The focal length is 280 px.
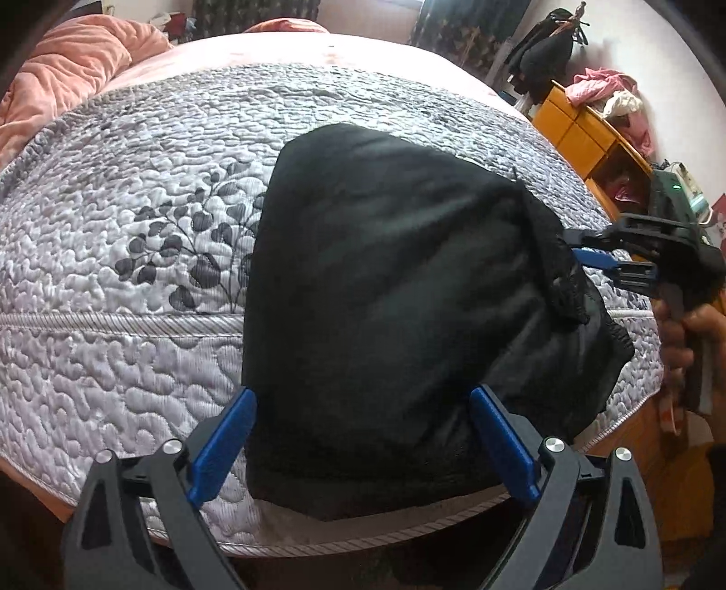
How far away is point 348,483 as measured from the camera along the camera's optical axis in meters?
0.107

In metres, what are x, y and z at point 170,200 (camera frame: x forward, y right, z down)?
(0.200, -0.179, -0.101)

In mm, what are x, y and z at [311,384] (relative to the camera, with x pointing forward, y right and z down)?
(112, -21, 32)

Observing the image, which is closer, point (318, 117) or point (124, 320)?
point (124, 320)

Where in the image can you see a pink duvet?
(59, 67)

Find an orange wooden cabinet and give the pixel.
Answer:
(586, 131)

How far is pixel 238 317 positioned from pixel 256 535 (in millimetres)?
149

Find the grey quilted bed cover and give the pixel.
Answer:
[136, 217]

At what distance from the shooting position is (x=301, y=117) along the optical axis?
0.296 meters

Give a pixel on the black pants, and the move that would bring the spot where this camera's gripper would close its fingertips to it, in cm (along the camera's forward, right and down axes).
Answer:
[386,294], offset (-0.6, 1.1, -4.1)

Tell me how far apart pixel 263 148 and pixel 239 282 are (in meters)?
0.168

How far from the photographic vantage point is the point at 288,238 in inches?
5.30

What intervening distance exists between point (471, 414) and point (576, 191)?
617 mm

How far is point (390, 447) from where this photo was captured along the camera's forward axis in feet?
0.338

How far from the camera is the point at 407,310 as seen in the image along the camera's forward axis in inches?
4.80

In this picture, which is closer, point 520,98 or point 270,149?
point 270,149

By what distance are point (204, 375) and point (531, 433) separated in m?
0.183

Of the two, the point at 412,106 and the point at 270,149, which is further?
the point at 412,106

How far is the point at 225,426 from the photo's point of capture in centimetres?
8.3

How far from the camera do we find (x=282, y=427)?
0.359 ft

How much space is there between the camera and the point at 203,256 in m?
0.186
